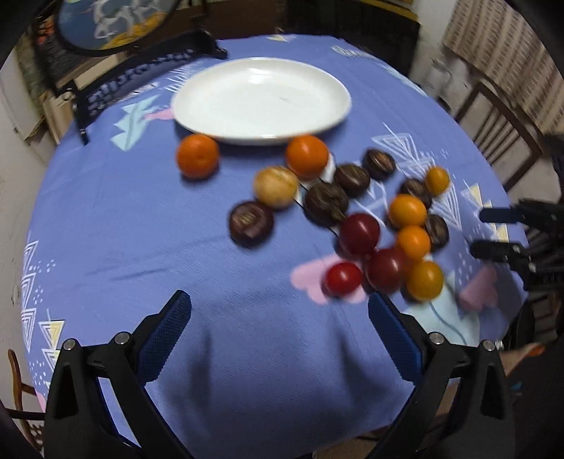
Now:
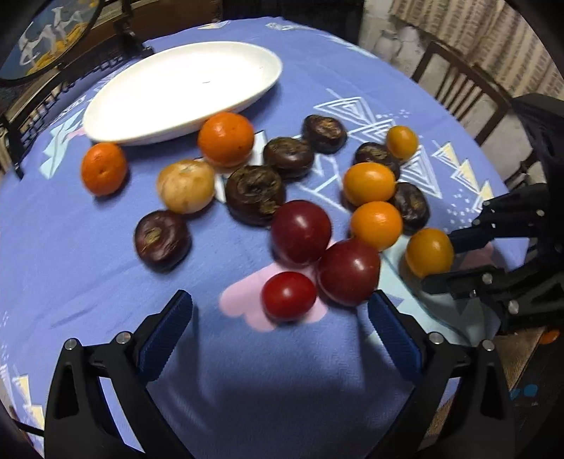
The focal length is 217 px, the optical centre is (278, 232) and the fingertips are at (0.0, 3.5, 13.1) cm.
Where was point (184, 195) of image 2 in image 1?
[279, 193]
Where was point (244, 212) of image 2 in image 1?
[317, 214]
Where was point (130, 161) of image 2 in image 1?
[220, 155]
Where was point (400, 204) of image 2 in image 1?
[428, 229]
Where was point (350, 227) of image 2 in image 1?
[391, 240]
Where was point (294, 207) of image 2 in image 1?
[359, 218]
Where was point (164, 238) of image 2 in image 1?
[256, 222]
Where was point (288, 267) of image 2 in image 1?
[346, 258]
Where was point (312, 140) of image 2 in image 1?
[370, 169]
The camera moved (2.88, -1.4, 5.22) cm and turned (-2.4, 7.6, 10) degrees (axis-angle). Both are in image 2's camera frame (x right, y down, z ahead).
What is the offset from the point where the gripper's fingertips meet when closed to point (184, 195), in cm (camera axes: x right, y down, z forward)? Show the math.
Same point in image 1: (279, 193)
Lens distortion: too large to triangulate
Estimated depth ≈ 12.5 cm
Right of the camera ≈ -5.9 cm
Down from the camera ≈ -2.3 cm
From the fingertips = (right, down, depth) - fingertips = (-5.9, -2.3, 12.5) - (0.0, 3.5, 13.1) = (-5.9, -5.8, -0.6) cm
Between the fingers? no
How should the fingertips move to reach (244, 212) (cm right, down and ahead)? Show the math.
Same point in image 1: (317, 214)
Lens distortion: small
Corrected for the turn = (317, 214) rotated by (2.4, -7.6, -10) degrees = (284, 201)
Shift in x = 284 - 244 = 40 px
Pixels from centre = 284 - 278 = 6 px
Depth = (focal length × move right - pixels from centre × move ahead) / shift = (217 × 2.88 - 6 × 5.22) / 40 = (624.96 - 31.32) / 40 = 593.64 / 40 = 14.8 cm
Right of the camera = (x - centre x) × depth / focal length = (244 - 278) × 14.8 / 217 = -2.3 cm
Down from the camera = (y - centre y) × depth / focal length = (212 - 232) × 14.8 / 217 = -1.4 cm
From the fingertips = (right, down, depth) - fingertips = (-2.3, -1.4, 14.8) - (0.0, 3.5, 13.1) = (-2.3, -4.9, 1.7) cm
Between the fingers? no
